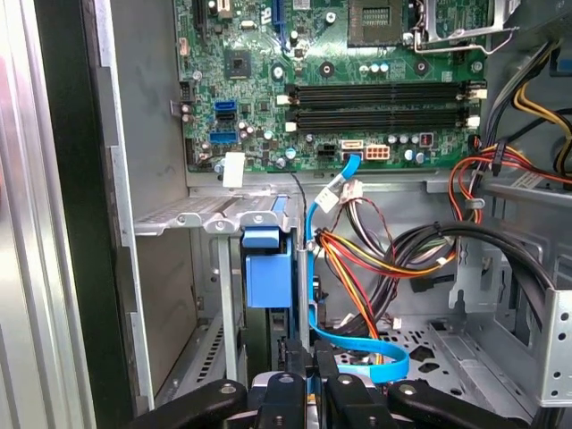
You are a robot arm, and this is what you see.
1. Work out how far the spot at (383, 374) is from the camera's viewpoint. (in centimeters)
Approx. 16.6 centimeters.
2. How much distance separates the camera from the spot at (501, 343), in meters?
Approx. 0.265 meters.
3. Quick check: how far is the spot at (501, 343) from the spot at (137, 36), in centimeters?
Approx. 33.7 centimeters.
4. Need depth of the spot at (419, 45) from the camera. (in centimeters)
Approx. 27.5 centimeters.
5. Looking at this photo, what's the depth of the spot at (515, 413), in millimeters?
Approx. 223 millimeters.
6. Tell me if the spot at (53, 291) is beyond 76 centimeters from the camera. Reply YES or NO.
NO.
